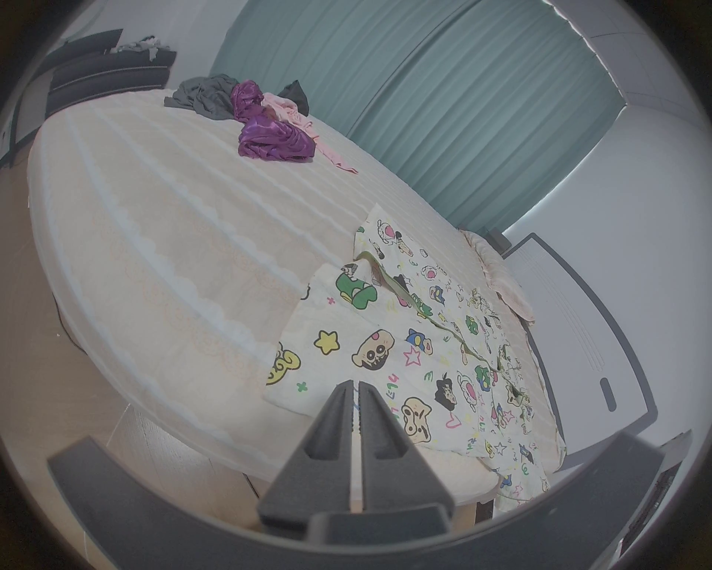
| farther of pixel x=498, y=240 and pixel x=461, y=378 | pixel x=498, y=240 |
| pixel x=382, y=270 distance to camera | 27 cm |
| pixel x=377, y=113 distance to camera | 115 cm |
